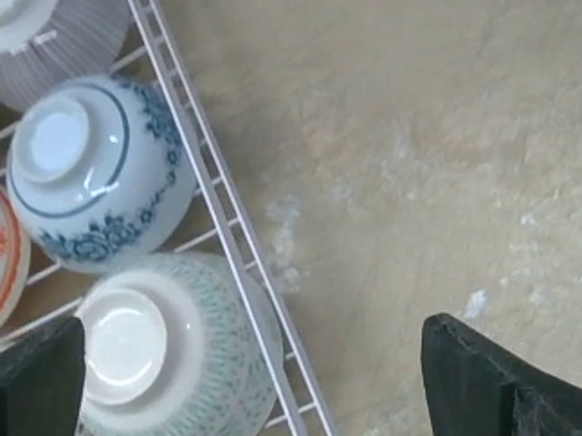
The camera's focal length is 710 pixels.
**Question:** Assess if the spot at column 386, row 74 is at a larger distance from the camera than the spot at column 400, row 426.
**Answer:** yes

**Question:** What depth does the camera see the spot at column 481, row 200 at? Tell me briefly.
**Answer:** 0.387 metres.

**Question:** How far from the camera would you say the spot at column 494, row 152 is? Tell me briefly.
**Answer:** About 0.392 metres.

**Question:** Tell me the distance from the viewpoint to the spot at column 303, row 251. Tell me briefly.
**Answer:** Estimated at 0.411 metres.

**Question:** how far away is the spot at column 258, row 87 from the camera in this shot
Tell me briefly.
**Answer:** 0.452 metres or so.

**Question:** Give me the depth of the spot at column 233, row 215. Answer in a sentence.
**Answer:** The depth is 0.429 metres.

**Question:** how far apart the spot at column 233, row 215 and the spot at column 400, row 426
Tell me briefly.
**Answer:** Straight line: 0.157 metres.

